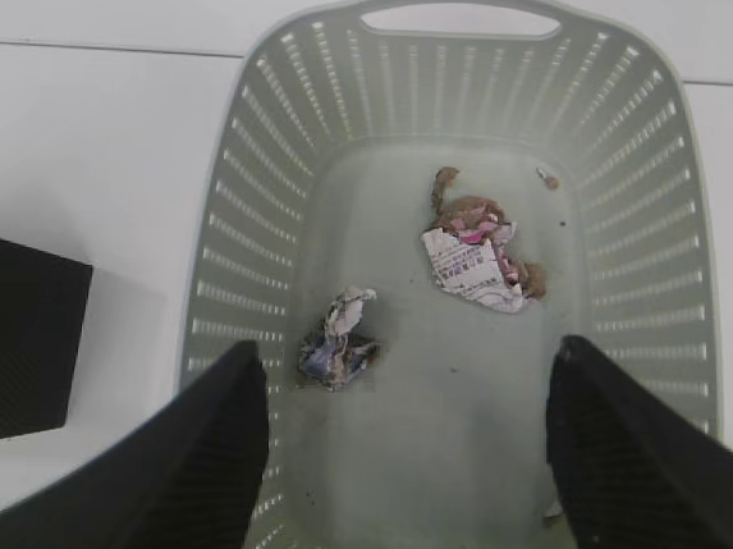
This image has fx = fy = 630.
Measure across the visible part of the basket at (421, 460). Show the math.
Physical size ≈ 16.0 cm
Edge pixels: (192, 273), (710, 267)
Size in the image = √((710 − 192)² + (273 − 267)²) = 518 px
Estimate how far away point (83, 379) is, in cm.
27.5
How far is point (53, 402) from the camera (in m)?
0.261
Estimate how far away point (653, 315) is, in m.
0.226
